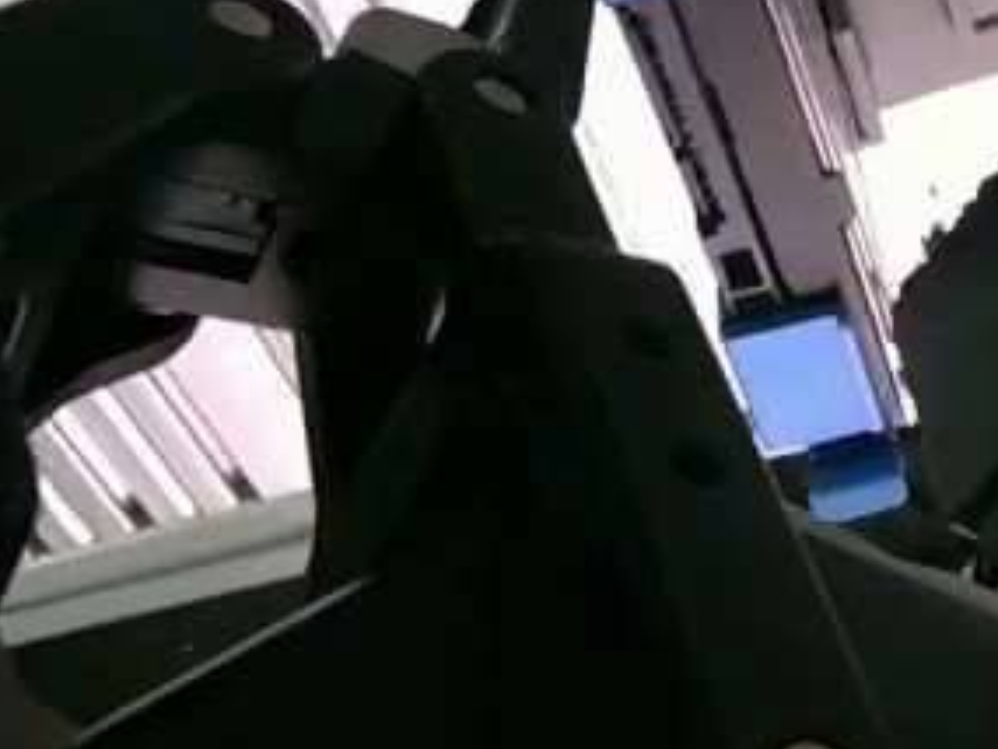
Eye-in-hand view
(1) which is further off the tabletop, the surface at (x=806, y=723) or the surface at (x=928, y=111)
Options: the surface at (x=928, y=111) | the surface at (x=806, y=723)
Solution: the surface at (x=806, y=723)
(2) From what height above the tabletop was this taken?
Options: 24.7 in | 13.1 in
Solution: 13.1 in
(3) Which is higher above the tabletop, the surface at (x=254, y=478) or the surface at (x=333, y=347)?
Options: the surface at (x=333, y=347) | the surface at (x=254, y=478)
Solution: the surface at (x=333, y=347)
